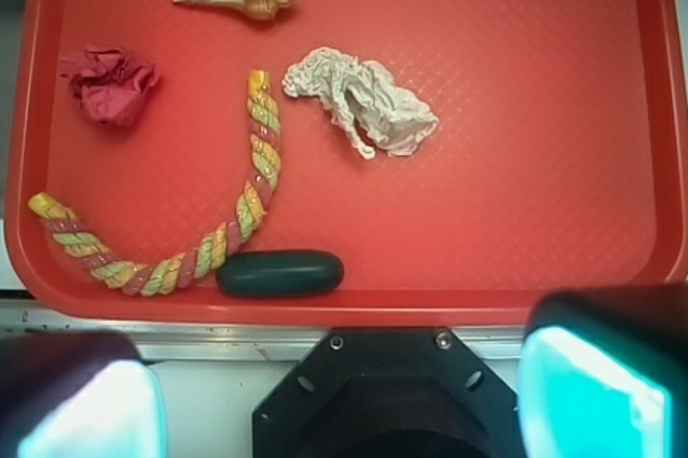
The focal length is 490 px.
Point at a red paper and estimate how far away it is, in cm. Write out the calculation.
Pixel: (109, 77)
Endpoints: (84, 113), (121, 48)
Size in the image = sqrt((121 - 84)^2 + (113 - 48)^2) = 75 px
Physical size ≈ 4.4 cm
Depth = focal length * physical size / size in the image = 490 * 4.4 / 75 = 28.7 cm
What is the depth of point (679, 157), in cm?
28.4
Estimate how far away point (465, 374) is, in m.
0.26
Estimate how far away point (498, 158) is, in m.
0.30
